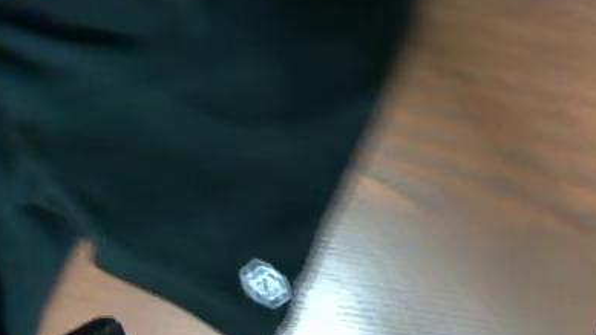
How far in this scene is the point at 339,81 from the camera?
23.0 cm

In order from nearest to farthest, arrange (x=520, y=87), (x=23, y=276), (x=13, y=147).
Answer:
1. (x=520, y=87)
2. (x=13, y=147)
3. (x=23, y=276)

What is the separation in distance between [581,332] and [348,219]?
0.128 meters

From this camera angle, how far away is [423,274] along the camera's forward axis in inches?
9.34

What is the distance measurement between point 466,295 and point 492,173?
0.062 meters

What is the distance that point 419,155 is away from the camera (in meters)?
0.232

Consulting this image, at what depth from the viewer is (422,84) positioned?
0.748 ft

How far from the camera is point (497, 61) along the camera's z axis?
0.221 m

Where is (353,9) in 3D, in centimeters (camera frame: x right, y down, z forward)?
(2.6, -7.2, 22.5)

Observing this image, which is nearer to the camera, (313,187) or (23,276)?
(313,187)

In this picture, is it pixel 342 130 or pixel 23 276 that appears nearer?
pixel 342 130

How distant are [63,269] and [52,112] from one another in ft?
0.268

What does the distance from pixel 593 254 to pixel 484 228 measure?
0.054m

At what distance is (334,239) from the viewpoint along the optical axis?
24.2 cm

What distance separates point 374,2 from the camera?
0.735ft

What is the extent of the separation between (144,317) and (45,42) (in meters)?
0.139

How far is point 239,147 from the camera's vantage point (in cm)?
23.5

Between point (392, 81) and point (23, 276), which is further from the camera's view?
point (23, 276)

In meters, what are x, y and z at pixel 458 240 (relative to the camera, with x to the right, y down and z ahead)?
(0.078, 0.035, 0.233)

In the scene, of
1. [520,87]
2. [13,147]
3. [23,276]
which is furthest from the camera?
[23,276]

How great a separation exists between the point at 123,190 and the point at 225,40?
83 millimetres

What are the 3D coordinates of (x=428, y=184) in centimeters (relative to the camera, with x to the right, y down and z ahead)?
(6.3, 0.8, 23.2)

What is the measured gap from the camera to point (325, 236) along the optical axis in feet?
0.796
